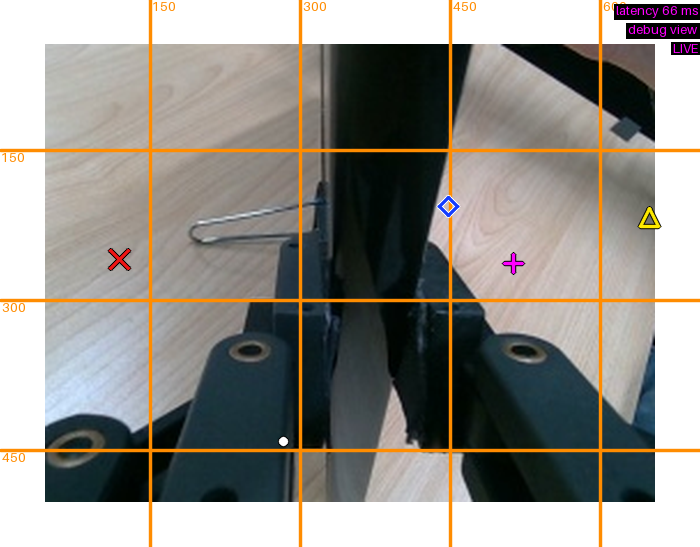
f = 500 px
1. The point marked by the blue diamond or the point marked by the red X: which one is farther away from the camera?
the point marked by the blue diamond
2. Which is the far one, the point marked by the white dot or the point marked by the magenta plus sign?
the point marked by the magenta plus sign
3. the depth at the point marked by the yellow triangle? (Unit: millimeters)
433 mm
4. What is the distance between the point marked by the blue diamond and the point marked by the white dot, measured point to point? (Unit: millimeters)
309 mm
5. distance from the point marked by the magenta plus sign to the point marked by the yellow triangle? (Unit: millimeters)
174 mm
